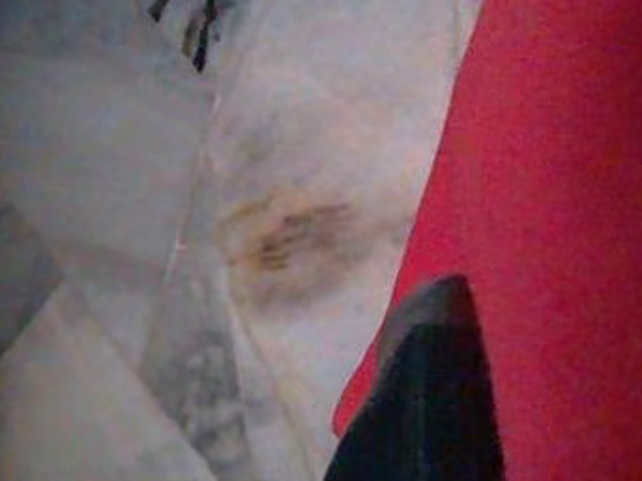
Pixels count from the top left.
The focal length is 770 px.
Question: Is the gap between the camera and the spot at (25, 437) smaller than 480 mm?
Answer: Nope.

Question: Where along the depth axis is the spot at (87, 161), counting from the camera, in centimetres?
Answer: 87.9 cm.

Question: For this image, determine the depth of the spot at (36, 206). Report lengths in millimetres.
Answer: 914 mm.

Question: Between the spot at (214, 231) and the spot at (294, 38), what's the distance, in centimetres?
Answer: 20.9 cm.

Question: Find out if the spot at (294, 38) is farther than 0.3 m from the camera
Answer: Yep.

